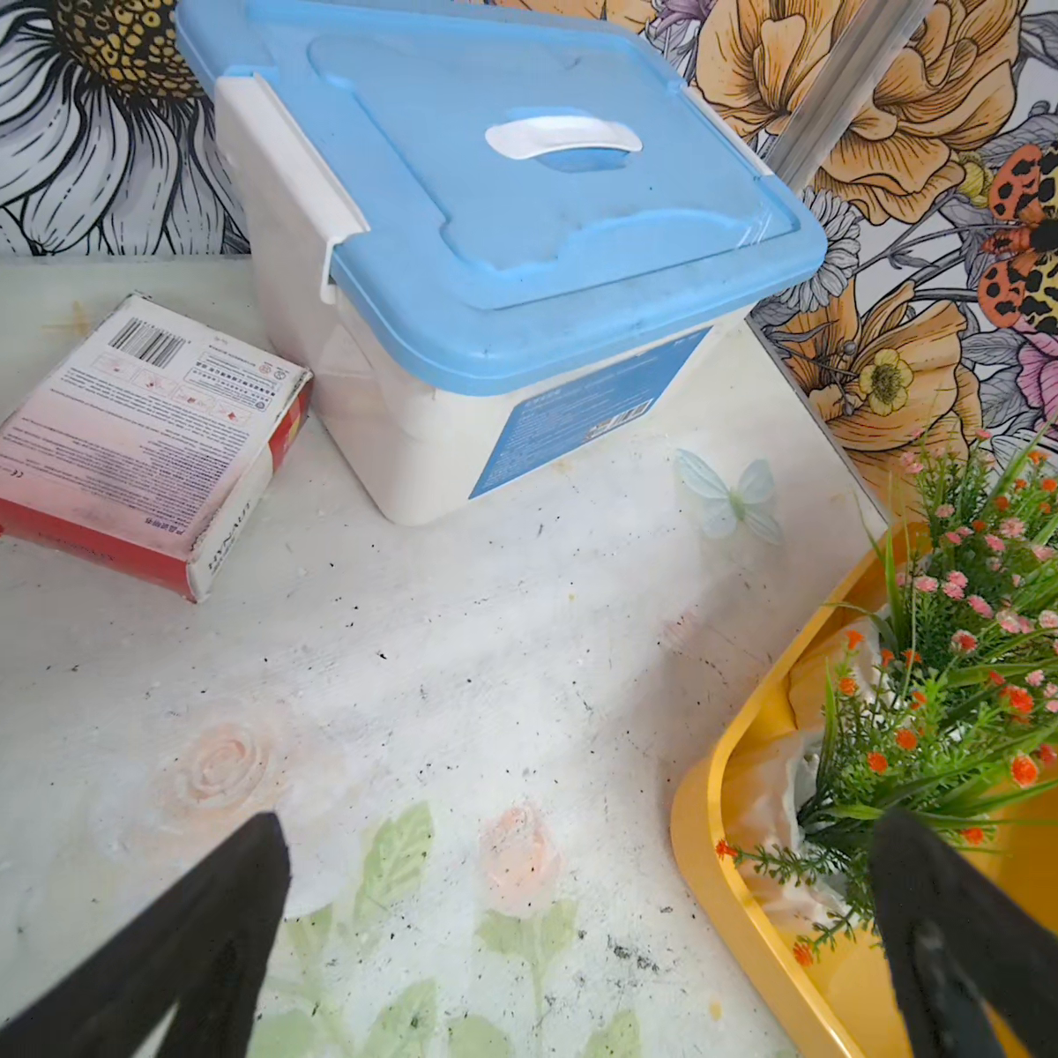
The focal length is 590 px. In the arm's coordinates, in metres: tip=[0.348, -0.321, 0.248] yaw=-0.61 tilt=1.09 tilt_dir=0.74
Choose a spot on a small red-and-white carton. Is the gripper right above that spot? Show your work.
Small red-and-white carton: at (126, 468)
Going straight down, the gripper lands at: (395, 897)
Gap right in the image ≈ -0.160 m
Gap up in the image ≈ 0.164 m
Image right, in the arm's axes = (cos(yaw), sin(yaw)) = (cos(-0.61), sin(-0.61)) = (0.820, -0.573)
Image up, in the arm's axes = (-sin(yaw), cos(yaw)) = (0.573, 0.820)
Move = gap right × image right + gap up × image up = -0.160 × (0.820, -0.573) + 0.164 × (0.573, 0.820) = (-0.037, 0.226) m
Target = tip + move = (0.348, -0.321) + (-0.037, 0.226) = (0.311, -0.095) m
Distance to move = √((-0.037)² + 0.226²) = 0.229 m
Lined up (within 0.02 m)? 0.229 ≥ 0.02, so no
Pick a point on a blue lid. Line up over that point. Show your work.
Blue lid: at (573, 214)
Going straight down, the gripper lands at: (395, 897)
Gap right in the image ≈ 0.020 m
Gap up in the image ≈ 0.271 m
Image right, in the arm's axes = (cos(yaw), sin(yaw)) = (cos(-0.61), sin(-0.61)) = (0.820, -0.573)
Image up, in the arm's axes = (-sin(yaw), cos(yaw)) = (0.573, 0.820)
Move = gap right × image right + gap up × image up = 0.020 × (0.820, -0.573) + 0.271 × (0.573, 0.820) = (0.172, 0.211) m
Target = tip + move = (0.348, -0.321) + (0.172, 0.211) = (0.520, -0.110) m
Distance to move = √(0.172² + 0.211²) = 0.272 m
Lined up before the move (within 0.02 m)? 0.272 ≥ 0.02, so no
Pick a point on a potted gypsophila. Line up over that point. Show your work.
Potted gypsophila: at (972, 681)
Going straight down, the gripper lands at: (395, 897)
Gap right in the image ≈ 0.226 m
Gap up in the image ≈ 0.077 m
Image right, in the arm's axes = (cos(yaw), sin(yaw)) = (cos(-0.61), sin(-0.61)) = (0.820, -0.573)
Image up, in the arm's axes = (-sin(yaw), cos(yaw)) = (0.573, 0.820)
Move = gap right × image right + gap up × image up = 0.226 × (0.820, -0.573) + 0.077 × (0.573, 0.820) = (0.229, -0.066) m
Target = tip + move = (0.348, -0.321) + (0.229, -0.066) = (0.577, -0.387) m
Distance to move = √(0.229² + (-0.066)²) = 0.238 m
Lined up before the move (within 0.02 m)? 0.238 ≥ 0.02, so no
